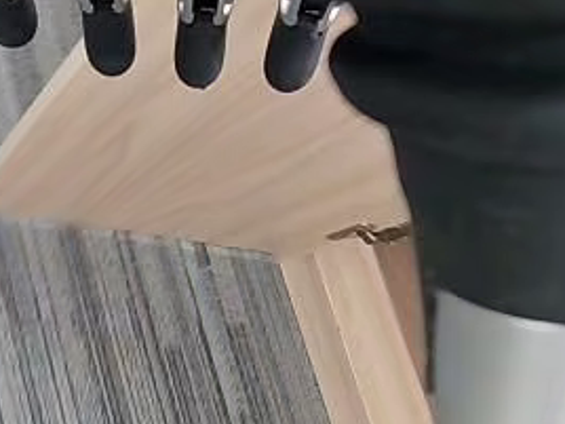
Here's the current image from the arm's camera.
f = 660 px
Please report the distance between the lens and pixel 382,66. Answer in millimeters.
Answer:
Roughly 64 mm from the viewpoint.
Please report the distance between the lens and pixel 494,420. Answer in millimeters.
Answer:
Roughly 74 mm from the viewpoint.
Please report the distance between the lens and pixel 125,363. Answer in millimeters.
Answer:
Roughly 674 mm from the viewpoint.
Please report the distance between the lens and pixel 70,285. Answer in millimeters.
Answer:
Roughly 657 mm from the viewpoint.
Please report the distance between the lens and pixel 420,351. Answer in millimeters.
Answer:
Roughly 870 mm from the viewpoint.
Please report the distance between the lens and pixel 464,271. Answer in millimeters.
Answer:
Roughly 67 mm from the viewpoint.
